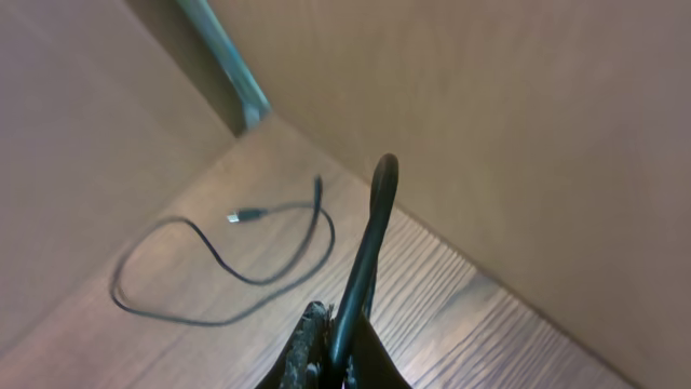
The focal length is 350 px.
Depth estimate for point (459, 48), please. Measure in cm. 16.2 cm
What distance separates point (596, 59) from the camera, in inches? 4.7 in
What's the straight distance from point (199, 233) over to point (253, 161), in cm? 12.7 cm
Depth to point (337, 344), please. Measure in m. 0.070 m
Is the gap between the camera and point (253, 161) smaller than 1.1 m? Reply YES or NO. YES
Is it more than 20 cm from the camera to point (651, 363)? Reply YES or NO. YES
